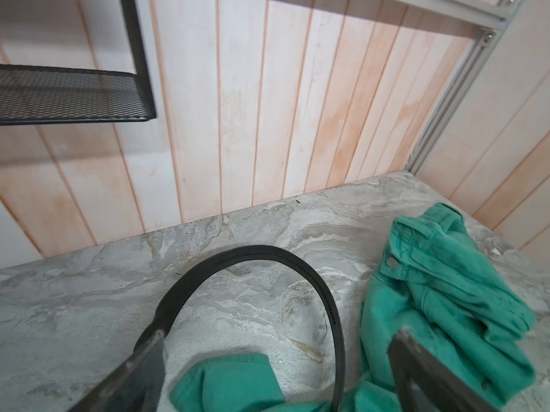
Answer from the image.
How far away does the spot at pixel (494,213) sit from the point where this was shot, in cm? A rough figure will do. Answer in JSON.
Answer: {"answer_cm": 58}
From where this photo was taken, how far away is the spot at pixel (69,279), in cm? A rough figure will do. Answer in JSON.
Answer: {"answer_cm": 33}
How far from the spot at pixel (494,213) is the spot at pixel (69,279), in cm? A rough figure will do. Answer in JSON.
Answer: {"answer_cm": 89}
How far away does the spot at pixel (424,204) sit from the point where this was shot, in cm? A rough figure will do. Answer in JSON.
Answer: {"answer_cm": 60}
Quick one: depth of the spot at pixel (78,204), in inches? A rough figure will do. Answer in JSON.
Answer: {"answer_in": 13}
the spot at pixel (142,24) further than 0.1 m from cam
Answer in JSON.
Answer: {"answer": true}
